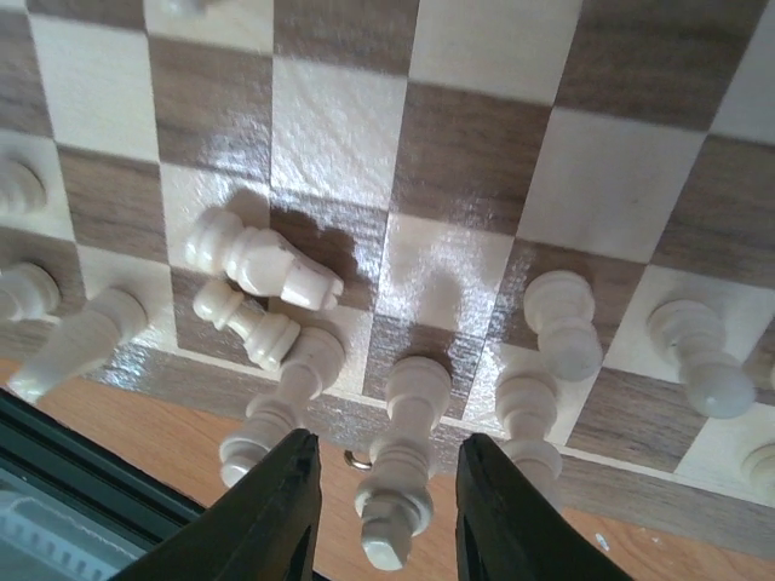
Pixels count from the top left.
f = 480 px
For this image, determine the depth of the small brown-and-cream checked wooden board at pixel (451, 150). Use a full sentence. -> From the look of it, the small brown-and-cream checked wooden board at pixel (451, 150) is 105 millimeters from the camera.
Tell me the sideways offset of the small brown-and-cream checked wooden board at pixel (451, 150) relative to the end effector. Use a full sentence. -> Seen from the wrist camera, the small brown-and-cream checked wooden board at pixel (451, 150) is offset from the fingertips by 12 millimeters right.
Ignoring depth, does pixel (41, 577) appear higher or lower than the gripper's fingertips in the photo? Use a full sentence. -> In the photo, pixel (41, 577) appears lower than the gripper's fingertips.
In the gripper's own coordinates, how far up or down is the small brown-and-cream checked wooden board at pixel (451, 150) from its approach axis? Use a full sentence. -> The gripper's vertical error to the small brown-and-cream checked wooden board at pixel (451, 150), expressed in its own frame, is 51 millimeters up.
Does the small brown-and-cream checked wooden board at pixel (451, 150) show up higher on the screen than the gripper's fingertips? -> Yes.
